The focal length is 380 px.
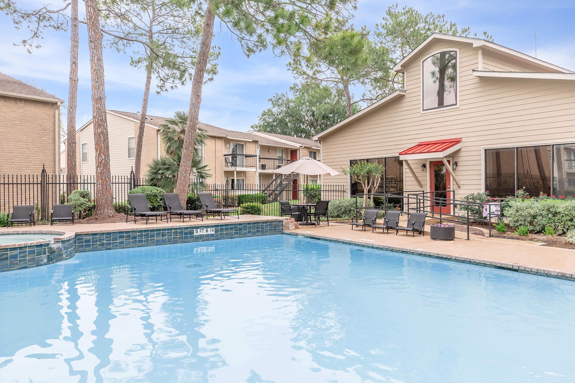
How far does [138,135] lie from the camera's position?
21446 millimetres

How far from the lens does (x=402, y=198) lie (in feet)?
49.2

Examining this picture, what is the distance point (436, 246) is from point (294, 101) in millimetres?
37370

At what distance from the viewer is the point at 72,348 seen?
3.99 meters

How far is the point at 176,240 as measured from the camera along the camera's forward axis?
11.1 m

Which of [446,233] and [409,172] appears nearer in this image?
[446,233]

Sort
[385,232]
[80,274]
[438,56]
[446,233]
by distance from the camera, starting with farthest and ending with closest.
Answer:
[438,56]
[385,232]
[446,233]
[80,274]

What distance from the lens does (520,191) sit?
11.3 m

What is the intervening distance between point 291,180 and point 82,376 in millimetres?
23816

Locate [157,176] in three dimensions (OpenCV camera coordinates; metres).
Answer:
(-6.26, -0.71, 18.29)

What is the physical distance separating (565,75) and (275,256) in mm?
9077

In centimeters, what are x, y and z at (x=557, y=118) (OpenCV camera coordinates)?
(770, -208, 1062)

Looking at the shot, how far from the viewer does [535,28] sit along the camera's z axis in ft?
59.2

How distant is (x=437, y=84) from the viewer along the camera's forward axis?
1378cm

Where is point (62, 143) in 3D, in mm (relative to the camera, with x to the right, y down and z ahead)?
(-20177, -4336, 34184)

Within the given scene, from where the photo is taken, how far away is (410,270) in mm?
7373

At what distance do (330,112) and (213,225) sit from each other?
2427cm

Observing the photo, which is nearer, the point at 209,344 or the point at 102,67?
the point at 209,344

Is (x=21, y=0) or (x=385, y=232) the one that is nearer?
(x=385, y=232)

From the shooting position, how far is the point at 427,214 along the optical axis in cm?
1381

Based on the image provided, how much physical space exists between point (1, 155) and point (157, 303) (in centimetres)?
1379

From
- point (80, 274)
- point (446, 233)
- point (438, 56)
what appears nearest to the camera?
point (80, 274)

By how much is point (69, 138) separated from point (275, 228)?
10.1 meters
